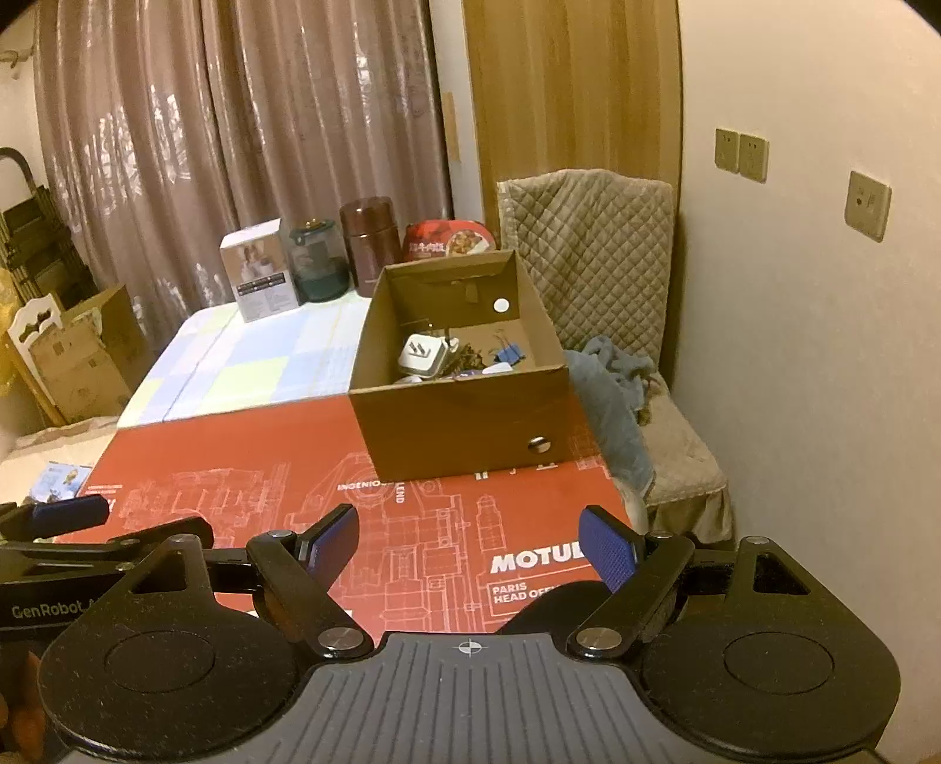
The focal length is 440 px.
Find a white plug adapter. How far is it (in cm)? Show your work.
Location: (421, 356)
Edges: (404, 347), (443, 364)
Size in the image = √((443 − 404)² + (364 − 347)²) = 43 px
Real size ≈ 6.1 cm
Distance = focal length × real size ÷ size in the image = 440 × 6.1 ÷ 43 = 62.4 cm
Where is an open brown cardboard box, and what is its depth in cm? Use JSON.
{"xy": [471, 424], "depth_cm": 43.5}
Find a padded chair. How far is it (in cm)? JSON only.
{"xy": [594, 253], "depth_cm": 92.3}
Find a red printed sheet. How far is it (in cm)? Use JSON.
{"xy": [236, 459], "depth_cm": 54.2}
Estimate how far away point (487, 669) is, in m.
0.052
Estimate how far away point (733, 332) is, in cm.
84.8
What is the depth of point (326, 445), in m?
0.546
